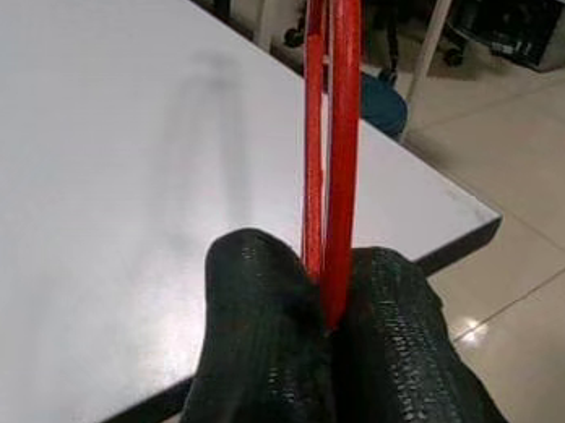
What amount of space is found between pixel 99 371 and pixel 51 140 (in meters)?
0.128

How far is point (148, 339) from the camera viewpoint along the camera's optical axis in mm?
208

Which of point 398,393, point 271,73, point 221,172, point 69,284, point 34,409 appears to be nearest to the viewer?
point 398,393

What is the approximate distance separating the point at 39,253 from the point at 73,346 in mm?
44

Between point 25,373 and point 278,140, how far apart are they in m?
0.164

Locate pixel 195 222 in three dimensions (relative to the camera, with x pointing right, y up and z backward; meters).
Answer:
(-0.034, -0.005, -0.255)

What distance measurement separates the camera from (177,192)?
0.269 meters

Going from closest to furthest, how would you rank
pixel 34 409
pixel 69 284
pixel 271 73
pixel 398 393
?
pixel 398 393 → pixel 34 409 → pixel 69 284 → pixel 271 73

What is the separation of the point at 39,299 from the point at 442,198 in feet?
0.586

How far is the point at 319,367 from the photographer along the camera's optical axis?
65mm

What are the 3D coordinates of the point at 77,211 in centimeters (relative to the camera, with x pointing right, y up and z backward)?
(-7.9, 0.0, -25.0)

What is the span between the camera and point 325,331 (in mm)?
73

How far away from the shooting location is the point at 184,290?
22.7 cm

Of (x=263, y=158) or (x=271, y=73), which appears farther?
(x=271, y=73)

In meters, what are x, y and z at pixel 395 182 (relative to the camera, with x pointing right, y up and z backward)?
(0.052, 0.013, -0.302)

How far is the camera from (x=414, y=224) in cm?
28.1

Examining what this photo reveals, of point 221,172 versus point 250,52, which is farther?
point 250,52

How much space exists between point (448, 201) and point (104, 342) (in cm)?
16.8

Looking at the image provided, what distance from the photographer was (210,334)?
0.073m

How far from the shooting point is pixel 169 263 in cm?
23.6

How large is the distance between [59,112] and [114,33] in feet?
0.314

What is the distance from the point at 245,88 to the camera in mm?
348

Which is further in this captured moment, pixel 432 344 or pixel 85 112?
pixel 85 112
